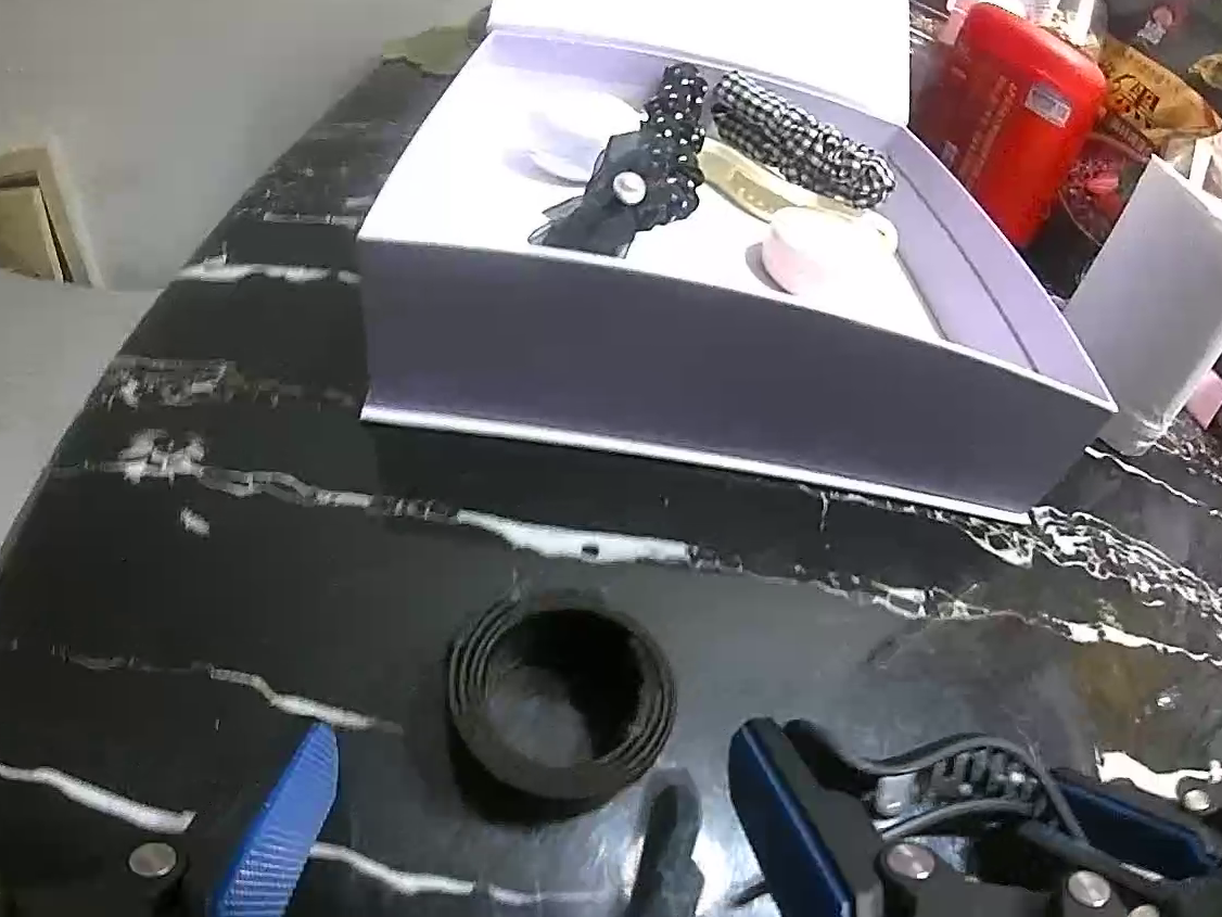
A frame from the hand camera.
the coiled black ribbon roll at (559, 691) - width (inches): 1.8
proximity winner the white box at (951, 387) vs the red container at (1012, 103): white box
